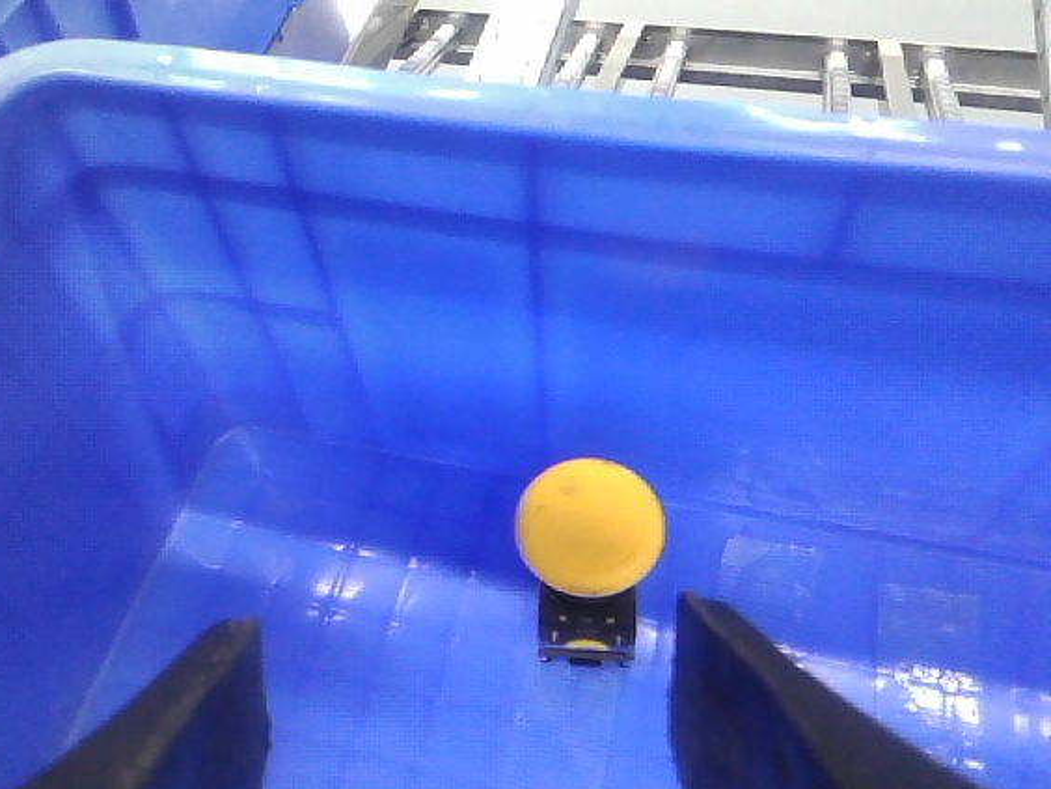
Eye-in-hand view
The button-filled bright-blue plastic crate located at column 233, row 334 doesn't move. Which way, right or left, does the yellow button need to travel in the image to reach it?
left
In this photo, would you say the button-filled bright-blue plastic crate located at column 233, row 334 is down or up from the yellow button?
up
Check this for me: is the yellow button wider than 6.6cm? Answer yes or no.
no
